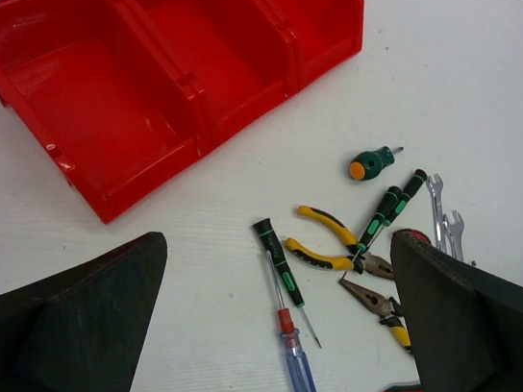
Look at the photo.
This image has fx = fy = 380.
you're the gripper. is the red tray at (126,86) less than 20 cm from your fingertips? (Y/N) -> N.
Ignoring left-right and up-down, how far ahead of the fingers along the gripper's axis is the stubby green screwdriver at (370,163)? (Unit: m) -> 0.225 m.
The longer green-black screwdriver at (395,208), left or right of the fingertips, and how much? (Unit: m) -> 0.130 m right.
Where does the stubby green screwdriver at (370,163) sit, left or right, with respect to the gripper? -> Right.
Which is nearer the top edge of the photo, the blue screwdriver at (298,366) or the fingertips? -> The fingertips.
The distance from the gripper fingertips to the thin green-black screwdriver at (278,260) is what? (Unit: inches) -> 9.3 in.
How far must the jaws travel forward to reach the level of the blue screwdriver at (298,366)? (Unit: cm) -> 2.1 cm.
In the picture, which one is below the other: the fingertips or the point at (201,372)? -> The point at (201,372).
